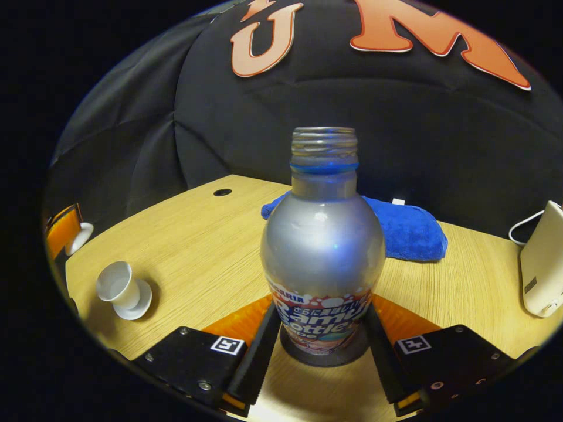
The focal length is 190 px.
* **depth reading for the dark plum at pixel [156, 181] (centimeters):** dark plum not visible
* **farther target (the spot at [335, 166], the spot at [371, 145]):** spot at [371, 145]
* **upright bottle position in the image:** [322, 246]
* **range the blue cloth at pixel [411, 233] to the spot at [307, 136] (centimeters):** 22.3
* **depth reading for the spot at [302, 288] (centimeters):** 7.1
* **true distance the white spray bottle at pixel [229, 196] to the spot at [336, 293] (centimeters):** no white spray bottle in view
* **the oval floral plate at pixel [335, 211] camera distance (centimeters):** not in view
